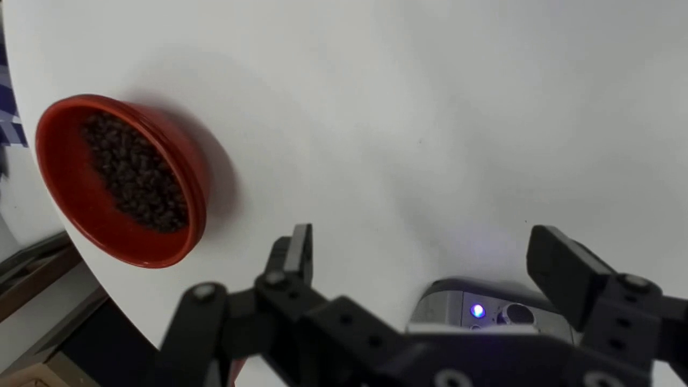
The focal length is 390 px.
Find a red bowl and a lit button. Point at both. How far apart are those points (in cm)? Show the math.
Red bowl: at (194, 177), depth ≈ 33.8 cm
Lit button: at (478, 311), depth ≈ 32.0 cm
Offset in the image plane ≈ 26.2 cm
Depth offset = 33.8 - 32.0 = 1.8 cm
Total distance = √(offset in the image plane² + depth offset²) = √(26.2² + 1.8²) = 26.3 cm
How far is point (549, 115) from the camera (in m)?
0.264
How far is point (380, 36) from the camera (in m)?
0.271
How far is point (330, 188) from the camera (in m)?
0.352
